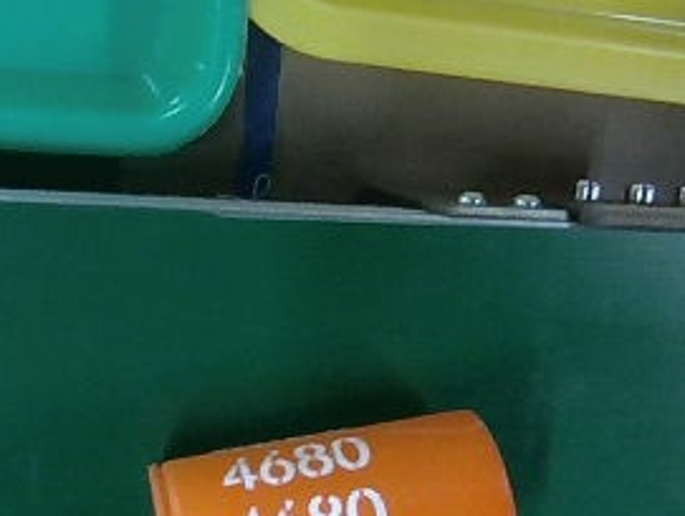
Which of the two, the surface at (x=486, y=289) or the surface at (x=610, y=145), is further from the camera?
surface at (x=610, y=145)
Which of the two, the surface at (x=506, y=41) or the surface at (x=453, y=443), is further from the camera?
surface at (x=506, y=41)
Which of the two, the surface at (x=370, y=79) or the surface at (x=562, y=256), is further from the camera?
surface at (x=370, y=79)
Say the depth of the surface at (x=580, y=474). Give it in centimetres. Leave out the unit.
31.8
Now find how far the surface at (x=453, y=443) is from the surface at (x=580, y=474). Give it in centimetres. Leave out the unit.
5.3
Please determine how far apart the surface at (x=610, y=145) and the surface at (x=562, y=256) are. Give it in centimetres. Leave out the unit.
8.6
